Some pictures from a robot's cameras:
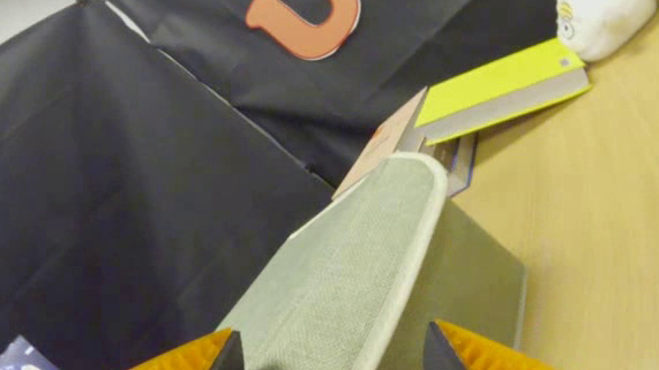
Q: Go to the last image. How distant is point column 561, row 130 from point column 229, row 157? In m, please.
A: 0.911
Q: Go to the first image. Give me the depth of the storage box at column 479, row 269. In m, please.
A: 0.223
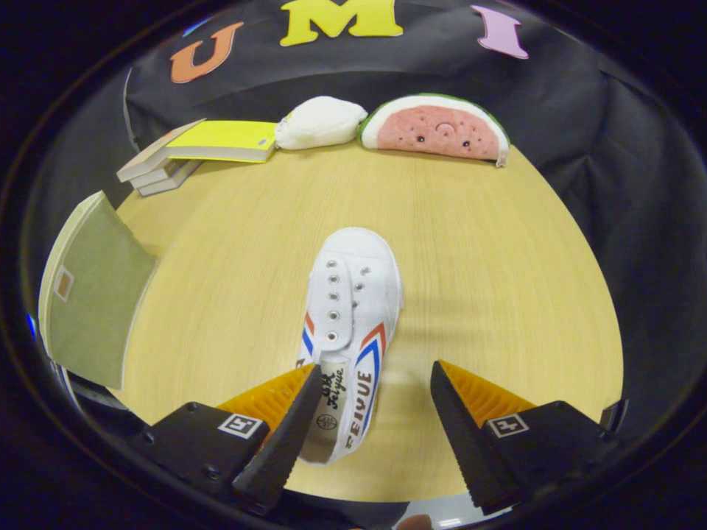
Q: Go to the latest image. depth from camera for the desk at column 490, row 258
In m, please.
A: 0.241
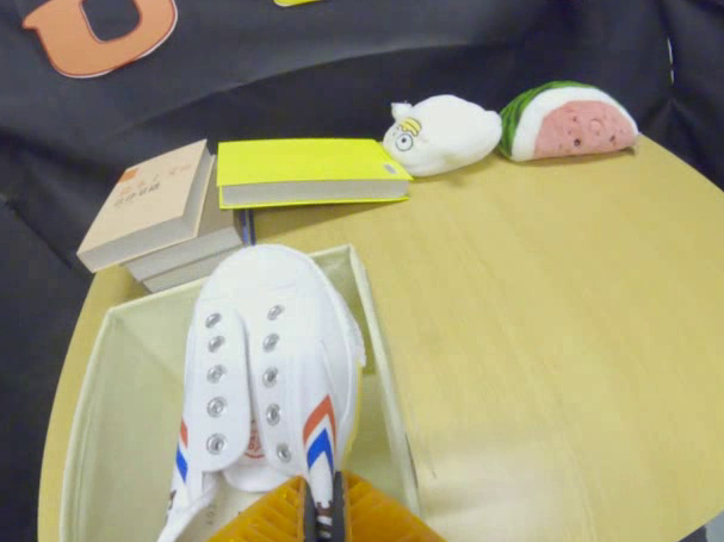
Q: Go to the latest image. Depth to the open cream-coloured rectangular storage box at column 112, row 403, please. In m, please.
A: 0.225
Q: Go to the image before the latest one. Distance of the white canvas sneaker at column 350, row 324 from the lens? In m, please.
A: 0.174
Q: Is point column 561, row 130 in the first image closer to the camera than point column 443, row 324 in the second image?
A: no
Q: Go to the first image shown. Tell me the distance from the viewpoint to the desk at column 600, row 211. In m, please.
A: 0.259
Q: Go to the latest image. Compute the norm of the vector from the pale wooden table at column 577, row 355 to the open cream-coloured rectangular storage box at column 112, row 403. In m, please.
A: 0.412
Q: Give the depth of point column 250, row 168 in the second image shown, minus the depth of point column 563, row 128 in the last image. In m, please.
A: -0.090
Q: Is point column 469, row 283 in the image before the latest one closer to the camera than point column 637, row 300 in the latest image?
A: yes
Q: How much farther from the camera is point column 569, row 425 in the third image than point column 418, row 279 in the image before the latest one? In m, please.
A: 0.039
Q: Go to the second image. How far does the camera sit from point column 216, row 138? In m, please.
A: 0.401
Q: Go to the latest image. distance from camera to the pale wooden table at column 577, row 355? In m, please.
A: 0.327
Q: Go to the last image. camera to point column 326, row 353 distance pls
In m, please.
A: 0.154
